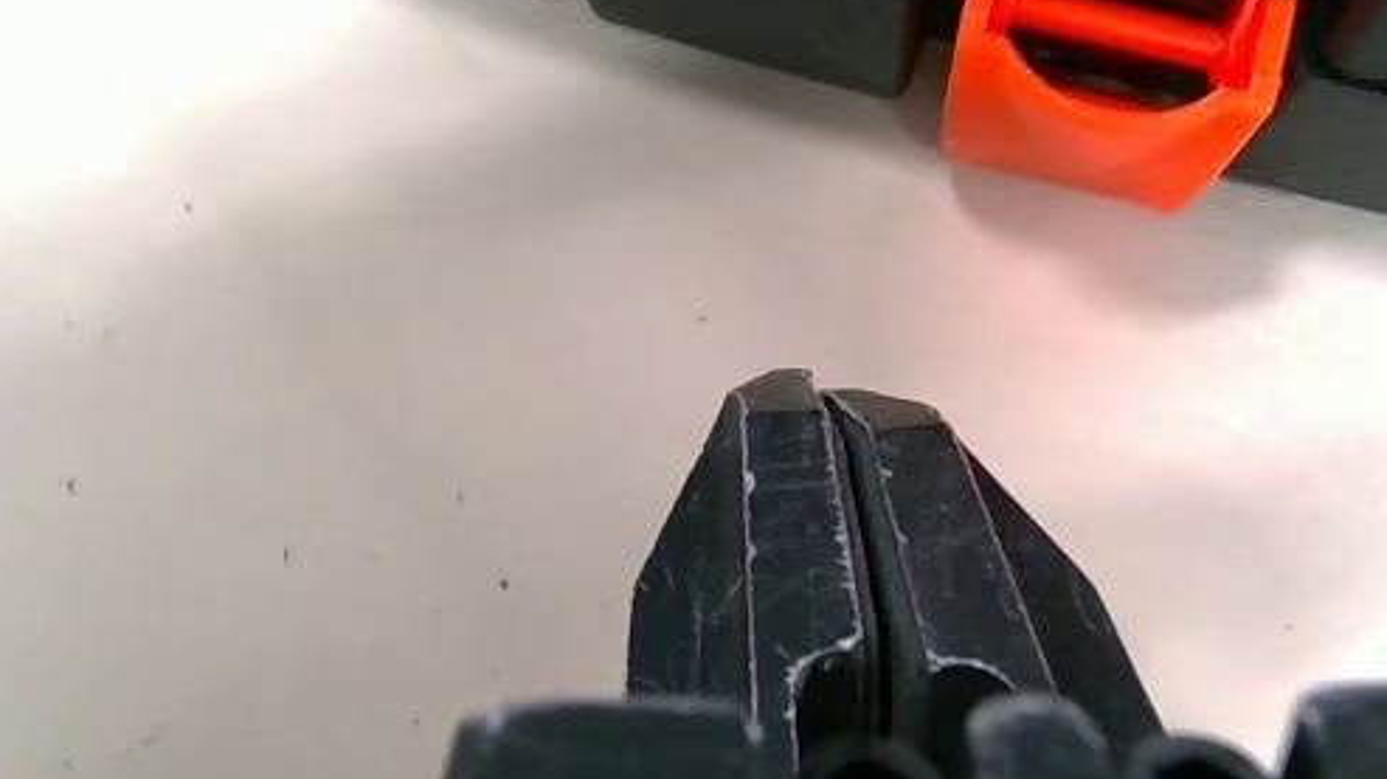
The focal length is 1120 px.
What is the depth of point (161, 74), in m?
0.150
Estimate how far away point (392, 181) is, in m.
0.136
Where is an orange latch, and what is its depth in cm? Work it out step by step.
Location: (1090, 133)
Edge pixels: (964, 12), (1281, 76)
Span in the image = √((1281 - 964)² + (76 - 12)²) = 323 px
Actual span ≈ 2.8 cm
Distance = focal length · actual span / span in the image = 1120 · 2.8 / 323 = 9.7 cm
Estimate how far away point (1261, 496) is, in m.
0.116
